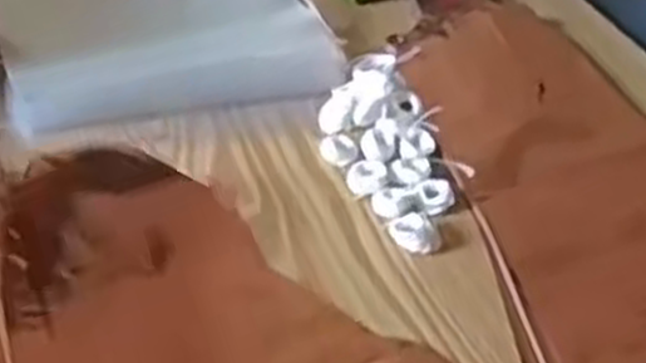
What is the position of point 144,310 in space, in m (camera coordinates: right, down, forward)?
(-0.083, 0.061, 0.472)

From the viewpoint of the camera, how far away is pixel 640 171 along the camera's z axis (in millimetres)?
597

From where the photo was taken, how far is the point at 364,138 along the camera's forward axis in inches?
23.66

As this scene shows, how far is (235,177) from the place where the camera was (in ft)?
1.88

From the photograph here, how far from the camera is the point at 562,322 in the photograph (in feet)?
1.71

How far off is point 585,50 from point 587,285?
211mm

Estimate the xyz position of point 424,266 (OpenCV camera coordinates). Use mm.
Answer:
(51, 44, 544)

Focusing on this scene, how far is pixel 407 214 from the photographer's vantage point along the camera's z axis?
1.846ft

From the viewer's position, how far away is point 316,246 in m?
0.55

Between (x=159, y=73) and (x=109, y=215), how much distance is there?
0.15 meters

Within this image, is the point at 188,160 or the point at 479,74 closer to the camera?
the point at 188,160

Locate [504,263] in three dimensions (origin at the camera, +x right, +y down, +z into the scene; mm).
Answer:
(92, 41, 549)

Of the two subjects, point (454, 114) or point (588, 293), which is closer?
point (588, 293)

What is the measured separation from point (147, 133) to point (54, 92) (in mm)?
65

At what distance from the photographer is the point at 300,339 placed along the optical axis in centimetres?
49.4

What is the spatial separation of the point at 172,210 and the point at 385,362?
0.13 m

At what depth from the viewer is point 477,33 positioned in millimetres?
669

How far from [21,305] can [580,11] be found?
0.46 m

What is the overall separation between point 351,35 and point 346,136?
118mm

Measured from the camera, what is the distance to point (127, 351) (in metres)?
0.45
